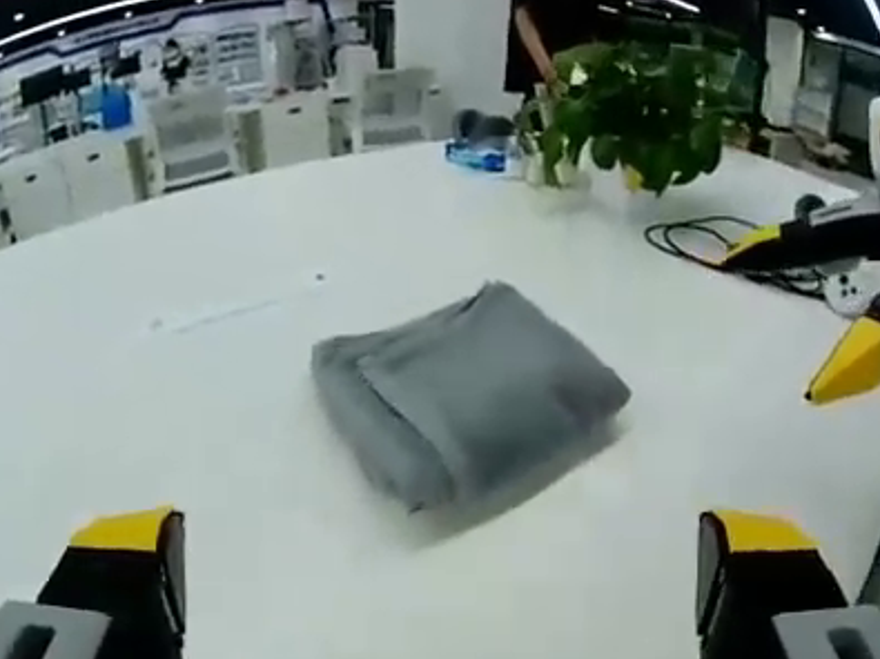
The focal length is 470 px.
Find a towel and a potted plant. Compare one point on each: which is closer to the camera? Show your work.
Towel: at (468, 395), depth ≈ 31.2 cm
Potted plant: at (651, 107), depth ≈ 64.7 cm
Compare the depths: 31.2 < 64.7
Closer to the camera: towel
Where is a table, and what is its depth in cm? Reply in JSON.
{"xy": [99, 364], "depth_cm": 37.6}
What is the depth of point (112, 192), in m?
2.021
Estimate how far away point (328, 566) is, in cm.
23.6
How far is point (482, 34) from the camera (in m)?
2.938
